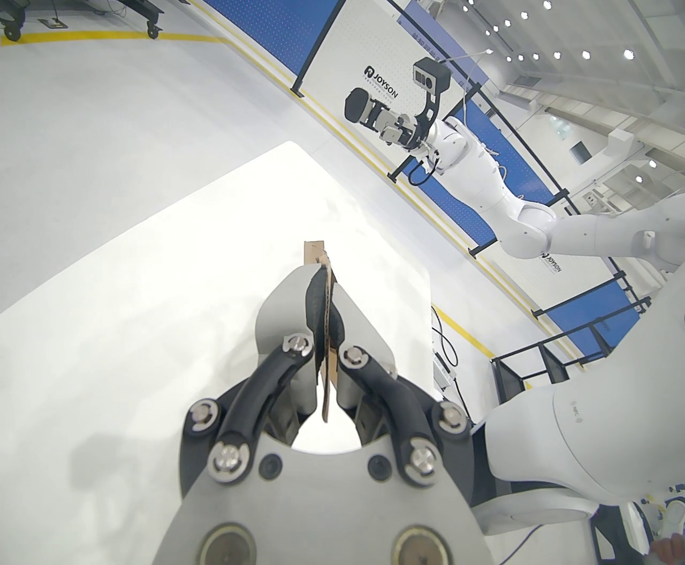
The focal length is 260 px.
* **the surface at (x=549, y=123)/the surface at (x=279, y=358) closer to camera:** The surface at (x=279, y=358).
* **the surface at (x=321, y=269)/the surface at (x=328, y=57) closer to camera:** The surface at (x=321, y=269).
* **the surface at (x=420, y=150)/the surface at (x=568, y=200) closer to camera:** The surface at (x=420, y=150).
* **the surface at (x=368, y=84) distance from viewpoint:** 2.59 metres.
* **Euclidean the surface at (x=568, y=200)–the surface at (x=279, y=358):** 3.85 metres.
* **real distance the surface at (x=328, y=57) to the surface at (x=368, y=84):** 0.50 metres.
